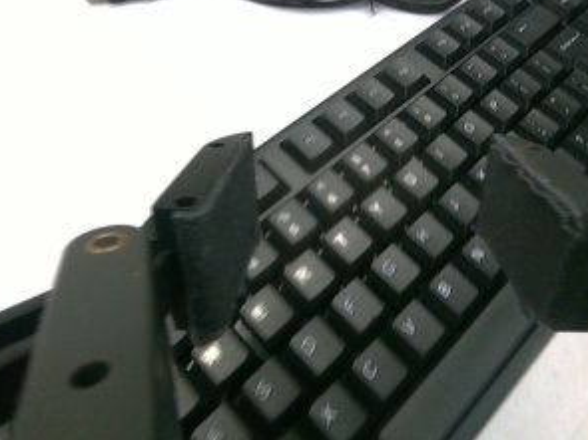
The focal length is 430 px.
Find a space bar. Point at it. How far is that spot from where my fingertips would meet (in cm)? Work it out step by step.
Where the fingertips would meet: at (360, 188), depth ≈ 10.8 cm
Space bar: at (451, 391), depth ≈ 13.7 cm
Ahead = object depth - fingertip depth = 13.7 - 10.8 = 2.9 cm
Right of the fingertips ≈ 3.0 cm
Down from the fingertips ≈ 6.3 cm
Distance = sqrt(ahead^2 + right^2 + down^2) = sqrt(2.9^2 + 3.0^2 + 6.3^2) = 7.6 cm
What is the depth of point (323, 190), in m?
0.164
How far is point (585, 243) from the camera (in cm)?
7.6
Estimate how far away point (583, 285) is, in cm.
8.0
